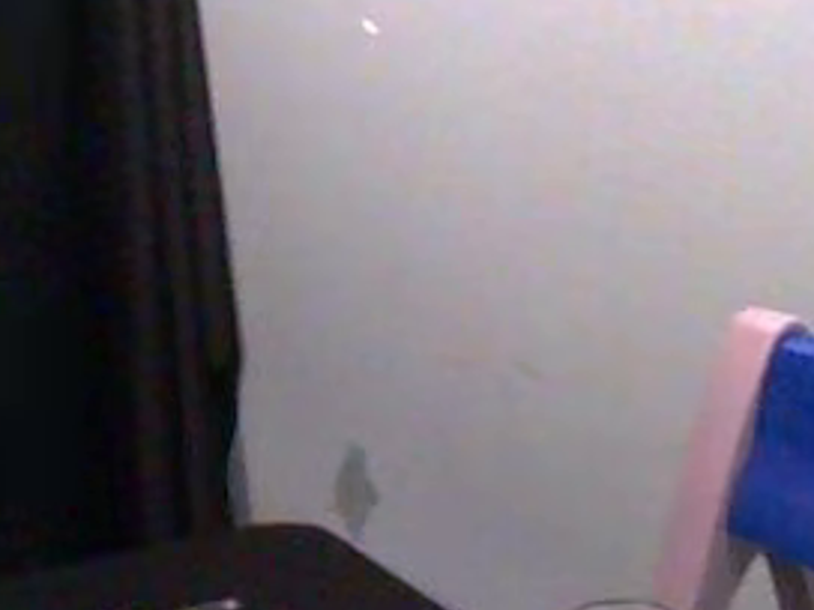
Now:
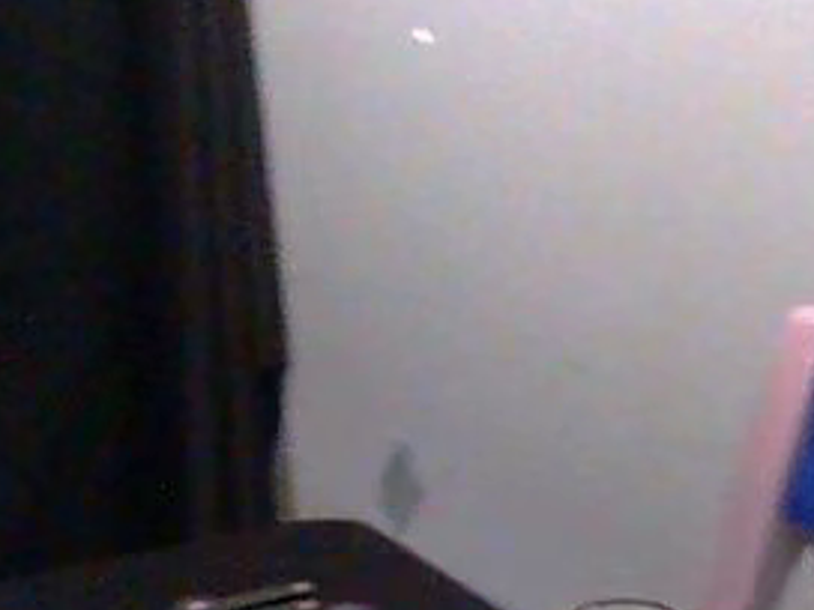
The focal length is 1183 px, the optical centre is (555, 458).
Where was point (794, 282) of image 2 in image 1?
[743, 285]
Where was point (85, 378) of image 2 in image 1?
[27, 380]
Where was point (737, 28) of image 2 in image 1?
[686, 20]
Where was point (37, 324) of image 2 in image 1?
out of view
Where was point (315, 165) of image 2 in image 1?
[263, 162]
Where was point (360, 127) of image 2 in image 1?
[307, 122]
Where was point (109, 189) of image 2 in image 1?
[50, 186]
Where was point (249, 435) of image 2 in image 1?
[199, 438]
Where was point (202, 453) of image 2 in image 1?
[149, 457]
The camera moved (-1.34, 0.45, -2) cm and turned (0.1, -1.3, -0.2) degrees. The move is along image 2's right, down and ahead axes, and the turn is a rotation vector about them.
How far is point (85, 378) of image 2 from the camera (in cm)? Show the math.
Same point in image 1: (27, 380)
Lens distortion: small
Corrected for the turn = (27, 380) rotated by (-0.1, 1.3, 0.2) degrees = (59, 381)
Parallax in x = 59 - 85 = -26 px
Pixels from centre = 59 - 555 = -496 px
Depth = (focal length * move right - pixels from centre * move ahead) / parallax = (1183 * (-1.34) - (-496) * (-2)) / (-26) = (-1585.22 - 992) / (-26) = -2577.22 / (-26) = 99.1 cm
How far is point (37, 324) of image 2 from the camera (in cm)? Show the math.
Same point in image 1: out of view, so can't triangulate
Depth by eye ~ 94.3 cm
